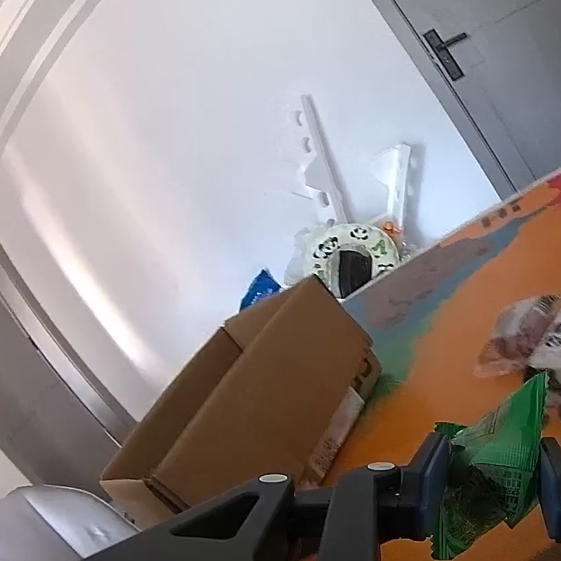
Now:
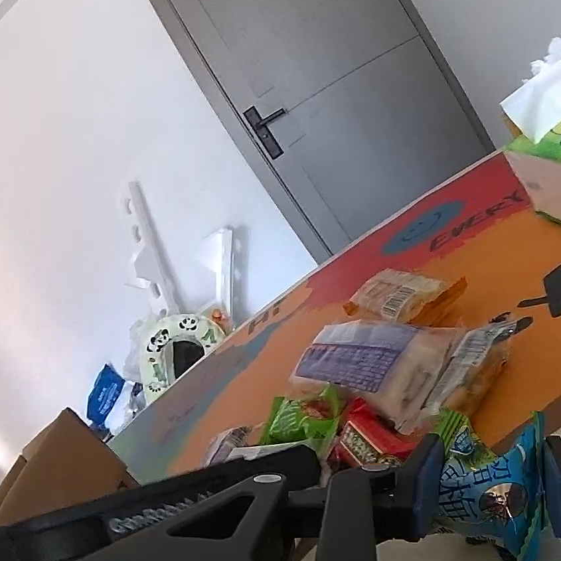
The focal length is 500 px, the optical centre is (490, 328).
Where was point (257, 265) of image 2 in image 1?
[431, 183]
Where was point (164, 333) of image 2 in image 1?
[334, 241]
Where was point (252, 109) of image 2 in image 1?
[432, 32]
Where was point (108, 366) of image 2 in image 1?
[265, 272]
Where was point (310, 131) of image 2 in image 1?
[490, 57]
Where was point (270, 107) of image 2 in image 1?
[451, 31]
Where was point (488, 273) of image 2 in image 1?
out of view
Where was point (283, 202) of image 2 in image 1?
[461, 123]
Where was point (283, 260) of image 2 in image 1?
[460, 181]
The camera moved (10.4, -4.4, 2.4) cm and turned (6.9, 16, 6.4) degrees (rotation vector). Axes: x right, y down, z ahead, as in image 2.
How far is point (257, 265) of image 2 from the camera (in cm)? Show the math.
Same point in image 1: (431, 183)
Lens distortion: too large to triangulate
Depth by eye ~ 181.7 cm
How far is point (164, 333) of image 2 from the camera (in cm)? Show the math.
Same point in image 1: (334, 241)
Lens distortion: too large to triangulate
Depth by eye ~ 146.0 cm
